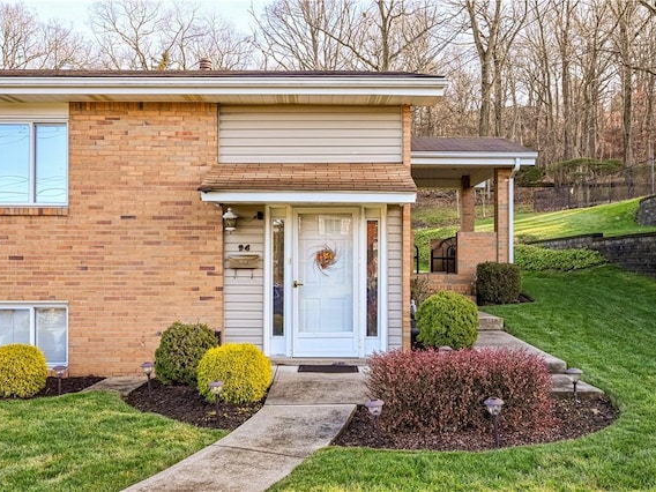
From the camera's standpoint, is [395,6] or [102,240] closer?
[102,240]

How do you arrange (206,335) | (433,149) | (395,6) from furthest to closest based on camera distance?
(395,6) > (433,149) > (206,335)

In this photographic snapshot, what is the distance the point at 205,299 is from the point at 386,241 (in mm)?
2610

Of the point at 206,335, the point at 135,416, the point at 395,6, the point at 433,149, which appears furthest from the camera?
the point at 395,6

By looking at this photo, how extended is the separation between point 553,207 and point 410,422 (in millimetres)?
23587

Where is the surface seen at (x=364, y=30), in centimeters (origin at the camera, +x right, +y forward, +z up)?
(174, 2323, 1035)

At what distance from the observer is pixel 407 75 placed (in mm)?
6416

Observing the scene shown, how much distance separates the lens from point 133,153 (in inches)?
258

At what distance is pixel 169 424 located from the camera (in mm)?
4513

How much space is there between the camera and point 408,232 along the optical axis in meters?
6.62

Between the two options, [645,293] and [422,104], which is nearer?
[422,104]

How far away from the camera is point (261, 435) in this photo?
13.9ft

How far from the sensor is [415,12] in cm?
2280

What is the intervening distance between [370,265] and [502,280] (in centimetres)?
446

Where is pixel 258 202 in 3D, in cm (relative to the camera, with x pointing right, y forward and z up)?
(-89, 614, 55)

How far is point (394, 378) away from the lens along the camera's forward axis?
14.4 feet

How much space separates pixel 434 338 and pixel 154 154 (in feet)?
14.9

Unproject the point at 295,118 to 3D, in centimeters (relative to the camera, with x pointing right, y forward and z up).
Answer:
(-46, 671, 178)

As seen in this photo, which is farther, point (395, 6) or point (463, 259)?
point (395, 6)

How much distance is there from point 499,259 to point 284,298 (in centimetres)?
569

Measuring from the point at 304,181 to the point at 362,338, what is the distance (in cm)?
232

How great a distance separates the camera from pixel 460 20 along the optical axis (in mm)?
23549

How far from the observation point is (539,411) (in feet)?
14.4
